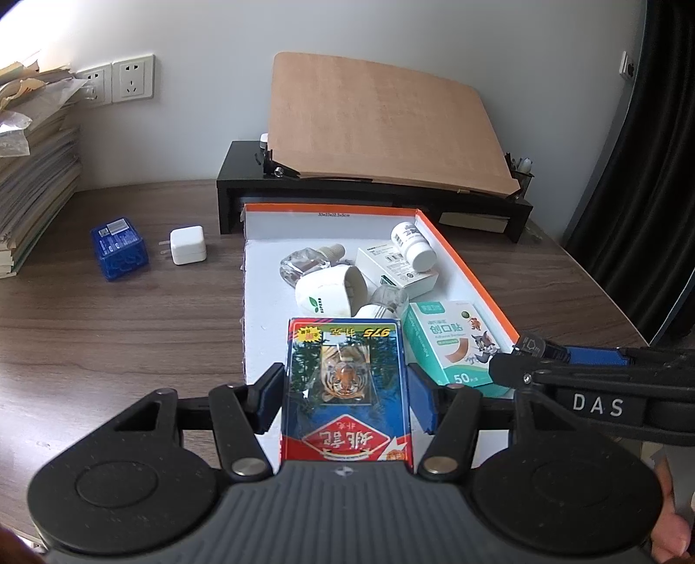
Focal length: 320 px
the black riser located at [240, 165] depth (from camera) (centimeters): 39.0
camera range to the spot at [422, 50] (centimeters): 45.1
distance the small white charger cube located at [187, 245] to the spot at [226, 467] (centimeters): 31.8
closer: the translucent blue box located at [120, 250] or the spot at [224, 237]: translucent blue box located at [120, 250]
